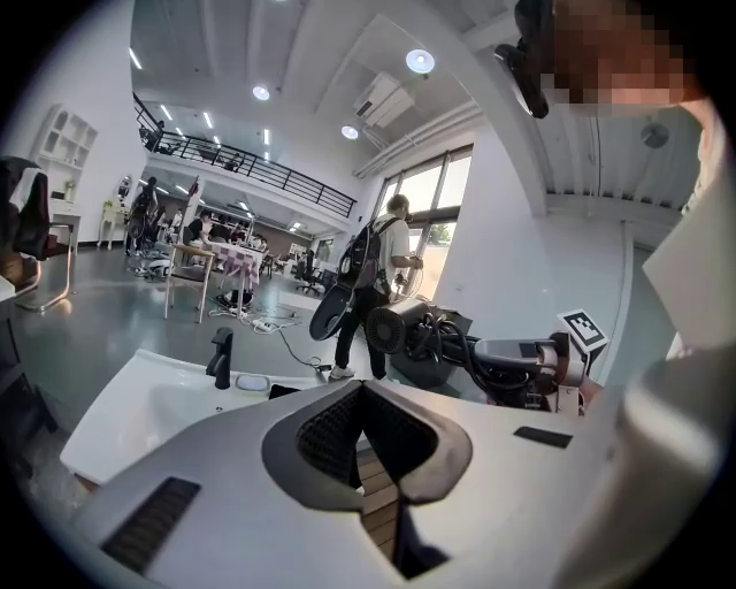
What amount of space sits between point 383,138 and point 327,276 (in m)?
4.84

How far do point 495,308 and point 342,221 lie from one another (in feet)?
18.57

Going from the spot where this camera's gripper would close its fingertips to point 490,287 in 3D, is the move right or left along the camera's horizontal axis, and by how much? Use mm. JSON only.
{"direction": "right", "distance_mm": 1620}

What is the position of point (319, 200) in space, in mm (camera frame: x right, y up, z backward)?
(-1683, 3385, -5730)

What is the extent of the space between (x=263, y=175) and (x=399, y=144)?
4.46m

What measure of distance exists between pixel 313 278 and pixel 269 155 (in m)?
4.77

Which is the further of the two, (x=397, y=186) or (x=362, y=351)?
(x=397, y=186)

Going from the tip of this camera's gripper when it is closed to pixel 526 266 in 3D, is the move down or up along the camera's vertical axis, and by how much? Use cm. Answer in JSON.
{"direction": "up", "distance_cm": 38.9}

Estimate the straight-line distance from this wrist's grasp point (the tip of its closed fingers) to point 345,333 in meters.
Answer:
1.37

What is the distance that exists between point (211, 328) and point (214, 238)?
8.352 feet

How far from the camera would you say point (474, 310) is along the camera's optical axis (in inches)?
82.69

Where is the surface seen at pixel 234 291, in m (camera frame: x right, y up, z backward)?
(-1.817, 0.035, -2.065)

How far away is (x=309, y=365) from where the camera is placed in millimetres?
1472

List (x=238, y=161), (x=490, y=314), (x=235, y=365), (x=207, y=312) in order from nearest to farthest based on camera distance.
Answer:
(x=235, y=365)
(x=207, y=312)
(x=490, y=314)
(x=238, y=161)

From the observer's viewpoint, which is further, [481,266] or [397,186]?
[397,186]

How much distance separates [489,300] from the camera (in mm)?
1958

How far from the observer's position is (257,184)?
4.36 m

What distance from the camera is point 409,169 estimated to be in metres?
4.47

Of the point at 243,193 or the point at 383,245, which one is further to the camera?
the point at 243,193

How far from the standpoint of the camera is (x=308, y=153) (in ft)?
16.38

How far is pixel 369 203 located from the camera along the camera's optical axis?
17.791 feet

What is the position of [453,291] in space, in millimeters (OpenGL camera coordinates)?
(1303, 37, -2410)

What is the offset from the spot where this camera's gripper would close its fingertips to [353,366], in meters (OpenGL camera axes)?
(-0.134, -0.704, -1.624)

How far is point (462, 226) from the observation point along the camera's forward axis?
247.3 cm

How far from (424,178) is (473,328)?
12.878 feet

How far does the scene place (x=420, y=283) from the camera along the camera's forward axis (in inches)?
127.28

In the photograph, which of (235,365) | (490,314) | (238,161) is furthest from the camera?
(238,161)
